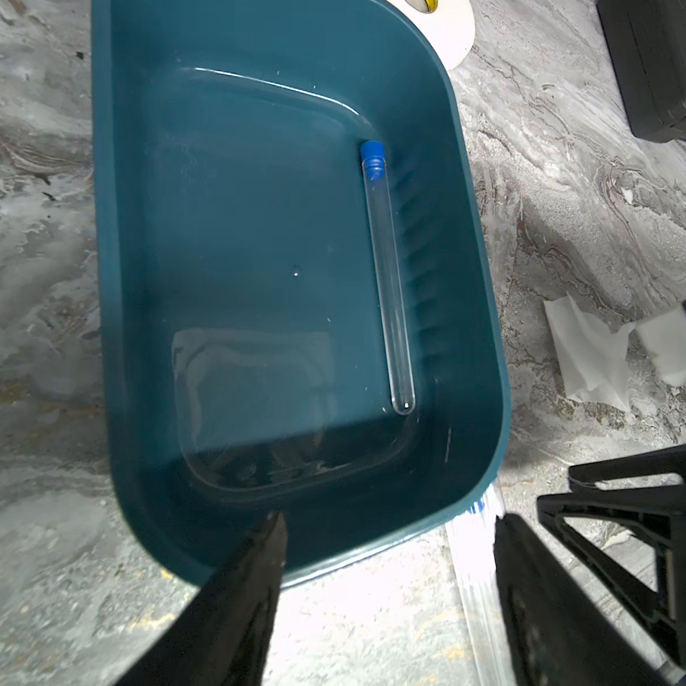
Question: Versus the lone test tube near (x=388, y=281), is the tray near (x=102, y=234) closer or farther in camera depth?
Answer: Closer

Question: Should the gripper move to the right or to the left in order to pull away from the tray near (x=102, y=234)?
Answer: Right

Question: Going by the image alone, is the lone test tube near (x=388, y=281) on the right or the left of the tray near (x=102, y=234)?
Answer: Right

